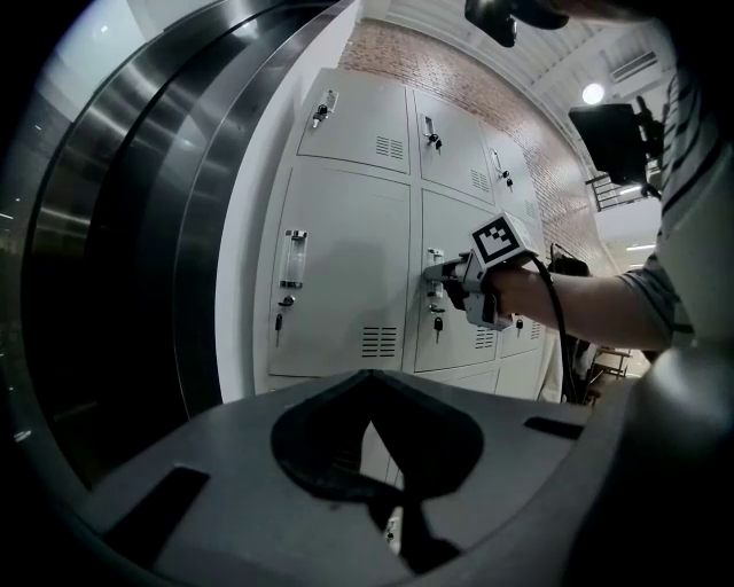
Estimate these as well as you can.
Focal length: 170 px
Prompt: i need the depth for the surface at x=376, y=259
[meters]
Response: 0.329

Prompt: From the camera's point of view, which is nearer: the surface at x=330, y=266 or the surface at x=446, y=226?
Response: surface at x=330, y=266

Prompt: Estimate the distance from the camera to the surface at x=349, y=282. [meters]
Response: 0.316

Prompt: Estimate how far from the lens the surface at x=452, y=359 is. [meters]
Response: 0.368

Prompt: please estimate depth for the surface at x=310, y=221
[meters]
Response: 0.300

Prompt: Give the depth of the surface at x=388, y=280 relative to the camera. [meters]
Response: 0.334

